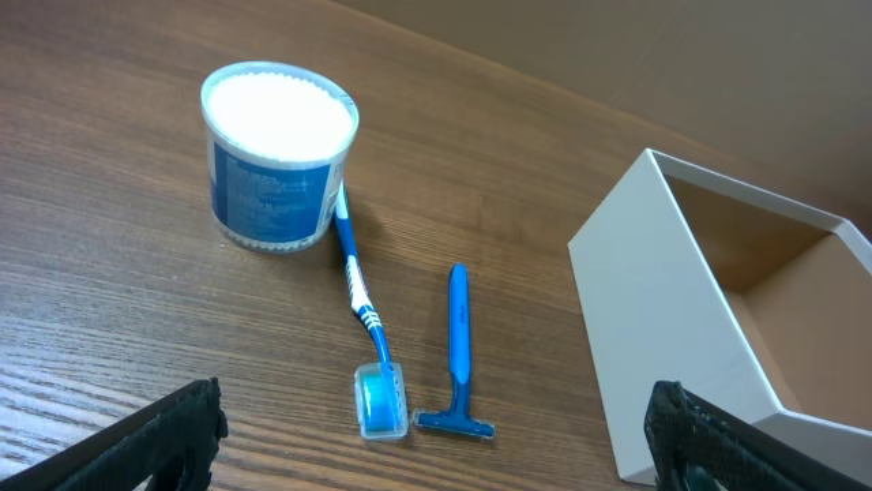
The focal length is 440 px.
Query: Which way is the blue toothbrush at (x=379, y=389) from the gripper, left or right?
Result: left
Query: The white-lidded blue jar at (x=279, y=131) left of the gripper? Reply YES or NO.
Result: YES
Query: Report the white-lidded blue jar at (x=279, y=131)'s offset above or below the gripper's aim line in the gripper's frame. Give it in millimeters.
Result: up 26 mm
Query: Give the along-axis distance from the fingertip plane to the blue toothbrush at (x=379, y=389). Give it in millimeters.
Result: 100 mm
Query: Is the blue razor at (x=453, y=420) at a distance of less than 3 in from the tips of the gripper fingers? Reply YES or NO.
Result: NO
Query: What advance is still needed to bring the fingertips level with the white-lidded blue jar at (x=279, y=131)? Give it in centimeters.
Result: 15.6 cm
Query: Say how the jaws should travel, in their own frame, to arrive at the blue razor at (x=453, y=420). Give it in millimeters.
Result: right 9 mm, down 110 mm, forward 96 mm
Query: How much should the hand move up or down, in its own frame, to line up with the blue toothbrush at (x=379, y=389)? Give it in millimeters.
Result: down 93 mm
